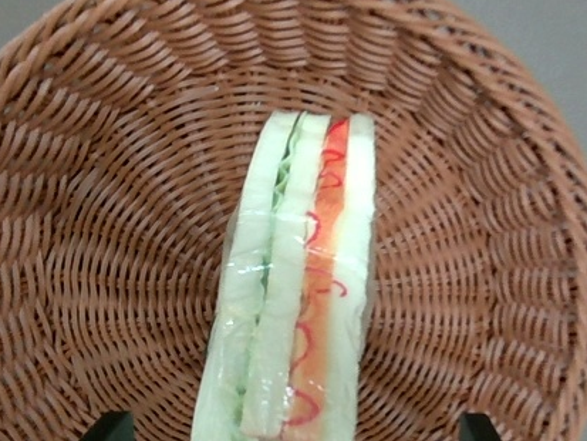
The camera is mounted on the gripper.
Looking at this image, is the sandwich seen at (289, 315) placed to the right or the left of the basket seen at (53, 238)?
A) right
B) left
A)
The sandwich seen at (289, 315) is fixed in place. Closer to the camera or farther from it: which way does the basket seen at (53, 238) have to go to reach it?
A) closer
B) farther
A)
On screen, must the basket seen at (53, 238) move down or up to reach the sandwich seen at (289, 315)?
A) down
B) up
A)
